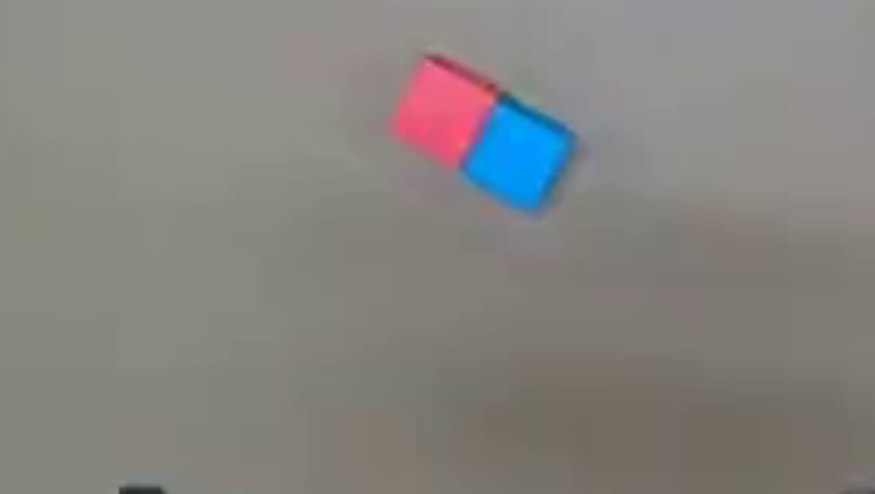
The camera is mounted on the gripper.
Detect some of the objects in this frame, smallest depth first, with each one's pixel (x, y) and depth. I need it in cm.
blue cube: [519, 155]; 56.4 cm
red cube: [446, 106]; 56.6 cm

